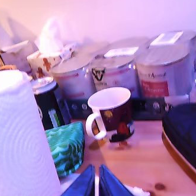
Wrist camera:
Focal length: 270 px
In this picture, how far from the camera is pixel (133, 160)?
445 mm
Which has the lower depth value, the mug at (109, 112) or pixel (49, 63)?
the mug at (109, 112)
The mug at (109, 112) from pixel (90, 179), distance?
358 mm
